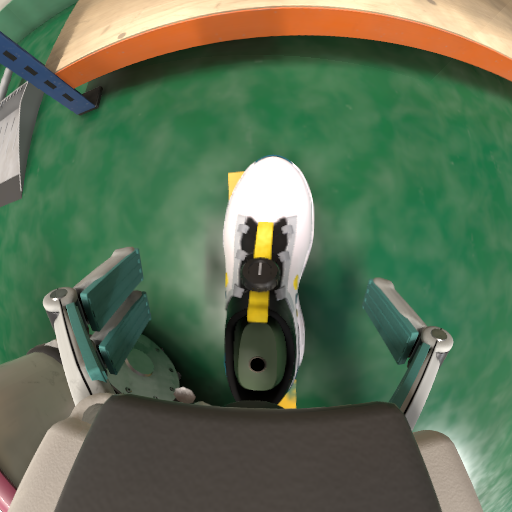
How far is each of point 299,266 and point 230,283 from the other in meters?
0.054

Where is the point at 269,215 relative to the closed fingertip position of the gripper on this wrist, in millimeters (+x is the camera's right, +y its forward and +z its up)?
(11, 60, 48)

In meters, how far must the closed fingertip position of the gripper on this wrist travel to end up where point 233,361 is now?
0.075

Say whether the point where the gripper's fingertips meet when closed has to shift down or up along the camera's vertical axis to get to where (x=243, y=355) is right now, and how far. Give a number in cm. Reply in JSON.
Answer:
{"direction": "down", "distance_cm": 4.5}

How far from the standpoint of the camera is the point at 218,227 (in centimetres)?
26.1

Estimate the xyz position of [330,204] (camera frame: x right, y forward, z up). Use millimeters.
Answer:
(76, 251, 53)

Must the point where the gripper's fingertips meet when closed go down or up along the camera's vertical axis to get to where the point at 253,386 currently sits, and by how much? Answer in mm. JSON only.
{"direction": "down", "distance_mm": 68}

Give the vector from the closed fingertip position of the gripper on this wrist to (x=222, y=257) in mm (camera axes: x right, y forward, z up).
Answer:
(-34, 128, 16)

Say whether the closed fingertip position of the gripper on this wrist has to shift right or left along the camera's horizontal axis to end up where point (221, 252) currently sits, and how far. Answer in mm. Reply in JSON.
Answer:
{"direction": "left", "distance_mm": 35}

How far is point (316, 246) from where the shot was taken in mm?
252

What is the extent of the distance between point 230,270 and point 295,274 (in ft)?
0.151

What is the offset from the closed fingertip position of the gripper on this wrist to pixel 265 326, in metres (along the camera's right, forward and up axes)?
(0.006, 0.018, -0.024)

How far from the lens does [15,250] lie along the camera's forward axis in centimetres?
29.2

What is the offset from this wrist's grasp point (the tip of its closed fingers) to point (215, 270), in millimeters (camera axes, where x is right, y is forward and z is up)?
(-41, 129, 3)

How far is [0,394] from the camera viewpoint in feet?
0.238

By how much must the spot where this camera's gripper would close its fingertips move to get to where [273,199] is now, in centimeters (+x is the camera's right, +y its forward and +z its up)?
(1.4, 6.6, 6.2)

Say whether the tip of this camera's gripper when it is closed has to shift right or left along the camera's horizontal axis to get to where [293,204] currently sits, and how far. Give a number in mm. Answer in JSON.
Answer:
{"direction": "right", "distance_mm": 30}

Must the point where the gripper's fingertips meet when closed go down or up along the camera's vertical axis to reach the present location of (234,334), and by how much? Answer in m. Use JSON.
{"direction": "down", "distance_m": 0.040}

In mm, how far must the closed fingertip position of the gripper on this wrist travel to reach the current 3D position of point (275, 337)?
38

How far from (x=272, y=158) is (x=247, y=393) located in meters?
0.191
